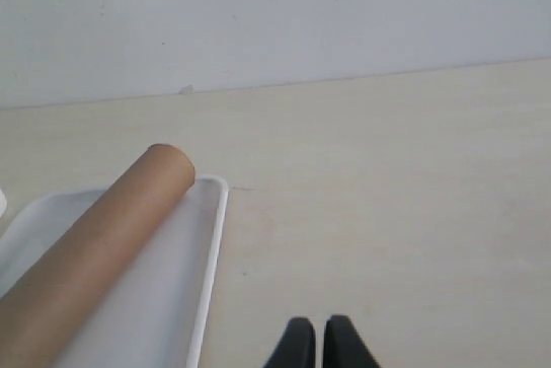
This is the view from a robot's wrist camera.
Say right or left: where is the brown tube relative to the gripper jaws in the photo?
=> left
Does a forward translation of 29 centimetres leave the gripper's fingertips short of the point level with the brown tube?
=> no
